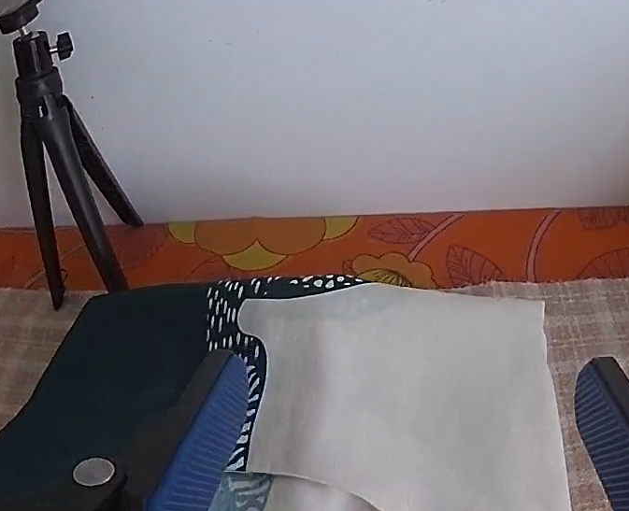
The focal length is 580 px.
Looking at the spot at pixel (475, 30) and the spot at pixel (32, 268), the one further back is the spot at pixel (32, 268).
Looking at the spot at pixel (520, 333) and the spot at pixel (569, 205), the one further back is the spot at pixel (569, 205).
Looking at the spot at pixel (436, 460) and the spot at pixel (588, 170), the one further back is the spot at pixel (588, 170).
The direct distance between the spot at pixel (436, 460) and the spot at pixel (520, 333) works out to 3.6 inches.
From where the picture was taken, the spot at pixel (557, 180) is about 16.6 inches away.
A string stretched from the spot at pixel (588, 170) to the spot at pixel (557, 180) would measure 1.0 inches.
